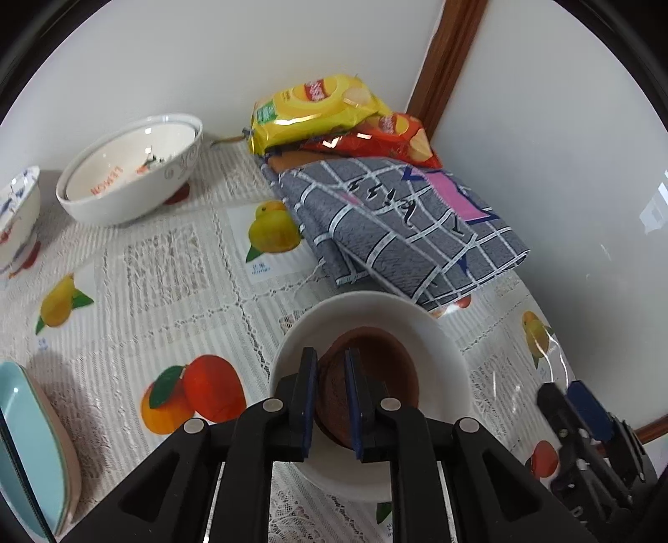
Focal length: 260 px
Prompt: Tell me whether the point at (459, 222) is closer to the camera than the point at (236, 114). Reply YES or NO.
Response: YES

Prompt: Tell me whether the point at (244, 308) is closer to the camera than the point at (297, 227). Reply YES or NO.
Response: YES

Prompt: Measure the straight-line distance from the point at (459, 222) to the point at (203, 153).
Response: around 0.360 meters

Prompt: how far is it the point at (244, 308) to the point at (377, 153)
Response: around 0.274 meters

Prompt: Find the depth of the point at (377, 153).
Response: around 0.318 meters

